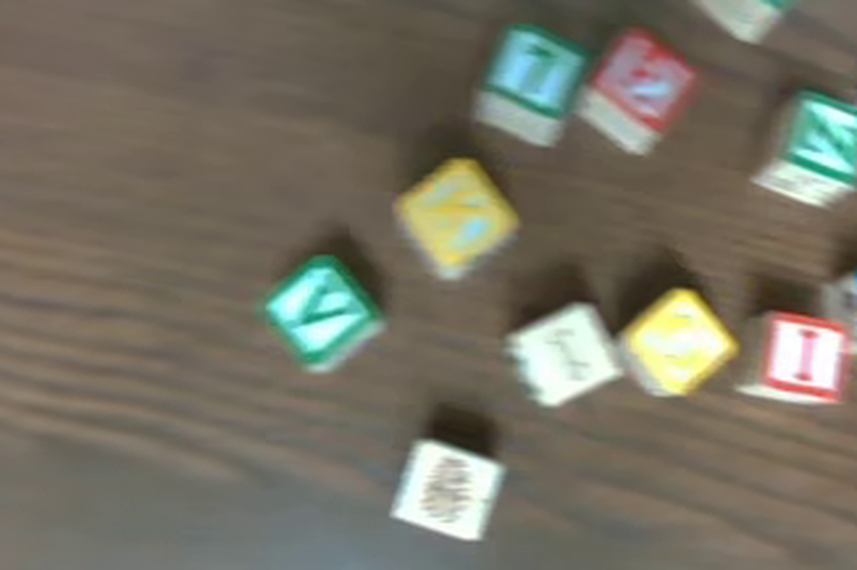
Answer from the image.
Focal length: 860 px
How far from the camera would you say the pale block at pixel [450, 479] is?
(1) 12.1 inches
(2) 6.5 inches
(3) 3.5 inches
(1)
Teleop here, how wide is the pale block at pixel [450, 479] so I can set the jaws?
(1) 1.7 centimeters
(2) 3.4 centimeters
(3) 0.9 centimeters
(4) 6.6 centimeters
(2)
